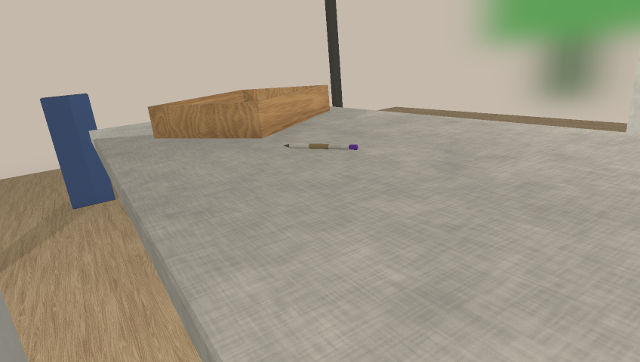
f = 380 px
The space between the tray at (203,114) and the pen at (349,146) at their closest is 0.10 meters.
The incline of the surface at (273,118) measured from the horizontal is 90°.
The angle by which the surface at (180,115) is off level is 90°.
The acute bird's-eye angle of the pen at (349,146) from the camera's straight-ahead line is 63°.
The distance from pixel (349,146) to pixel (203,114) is 0.30 meters.
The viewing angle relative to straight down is 72°.
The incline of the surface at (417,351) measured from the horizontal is 0°.
